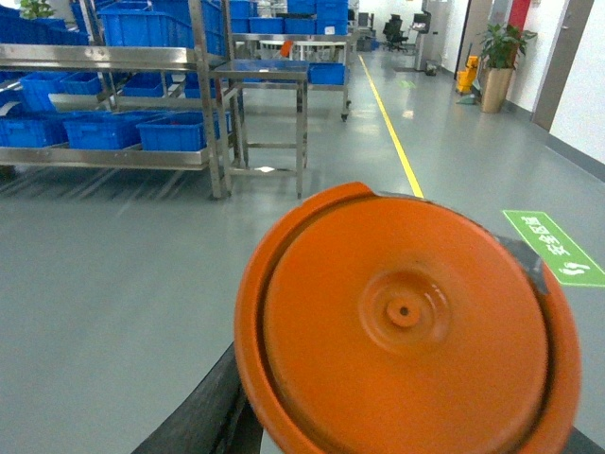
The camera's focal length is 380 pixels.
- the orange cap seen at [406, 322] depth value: 77 millimetres
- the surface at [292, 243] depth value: 73 millimetres
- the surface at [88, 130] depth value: 2203 millimetres
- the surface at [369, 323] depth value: 78 millimetres
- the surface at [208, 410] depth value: 70 millimetres
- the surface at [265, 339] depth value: 72 millimetres
